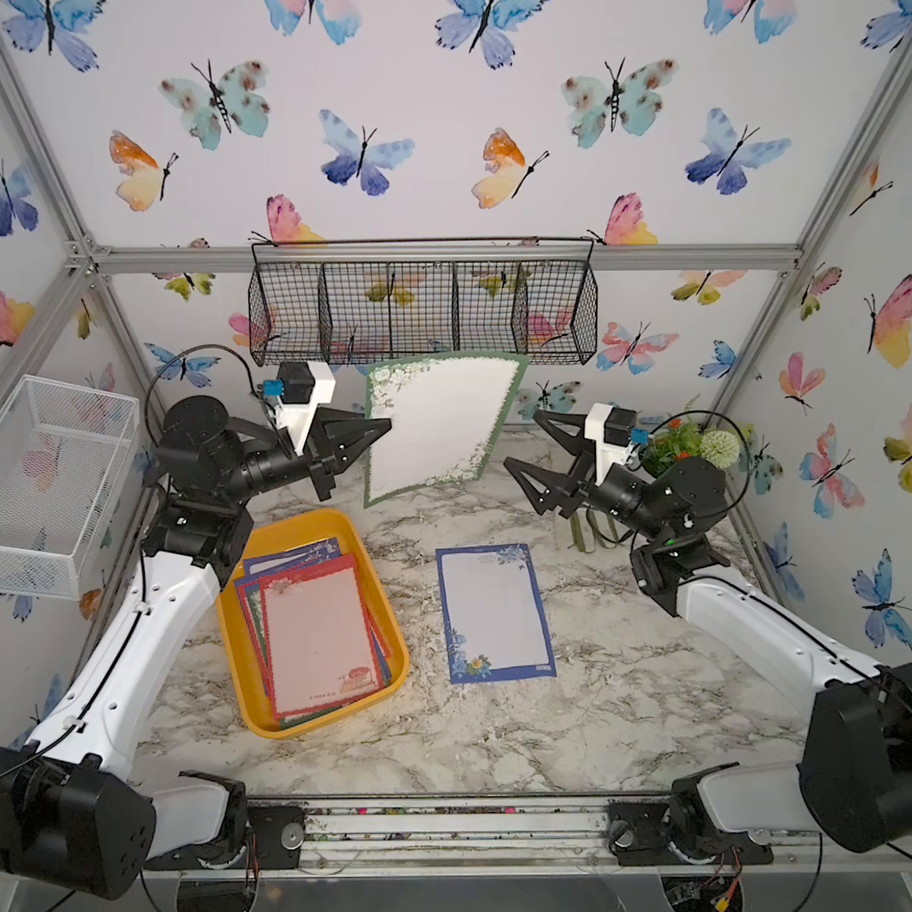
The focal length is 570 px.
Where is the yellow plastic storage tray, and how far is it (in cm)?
(319, 527), 99.9 cm
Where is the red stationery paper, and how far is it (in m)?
(311, 613), 1.301 m
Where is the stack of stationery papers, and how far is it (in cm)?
(308, 615), 129.5 cm
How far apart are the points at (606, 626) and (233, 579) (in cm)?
63.7
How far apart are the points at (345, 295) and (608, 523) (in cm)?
63.3
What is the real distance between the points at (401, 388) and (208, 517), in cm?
22.9
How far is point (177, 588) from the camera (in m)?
0.491
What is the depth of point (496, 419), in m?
0.665
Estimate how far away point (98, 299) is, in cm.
100.3
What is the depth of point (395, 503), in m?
1.116
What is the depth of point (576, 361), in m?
0.966
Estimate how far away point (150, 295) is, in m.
1.022
